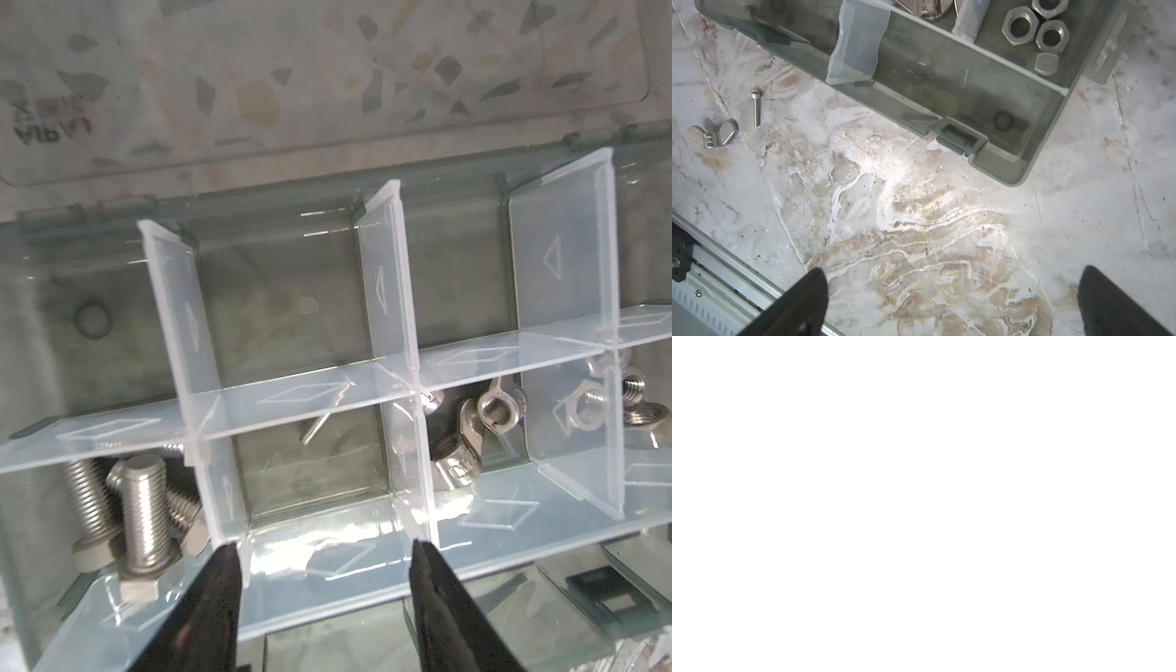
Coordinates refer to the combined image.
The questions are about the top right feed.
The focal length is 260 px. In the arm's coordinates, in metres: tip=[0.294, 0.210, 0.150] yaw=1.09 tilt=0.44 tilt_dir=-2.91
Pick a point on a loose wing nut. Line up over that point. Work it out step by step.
Loose wing nut: at (714, 135)
Where the gripper would land: (997, 174)
Gap right in the image ≈ -0.311 m
Gap up in the image ≈ 0.024 m
Image right, in the arm's axes = (cos(yaw), sin(yaw)) = (cos(1.09), sin(1.09)) = (0.462, 0.887)
Image up, in the arm's axes = (-sin(yaw), cos(yaw)) = (-0.887, 0.462)
Move = gap right * image right + gap up * image up = -0.311 * (0.462, 0.887) + 0.024 * (-0.887, 0.462) = (-0.165, -0.265) m
Target = tip + move = (0.294, 0.210) + (-0.165, -0.265) = (0.129, -0.055) m
Length of the move = sqrt((-0.165)^2 + (-0.265)^2) = 0.312 m
Already lined up (within 0.02 m)? 0.312 >= 0.02, so no
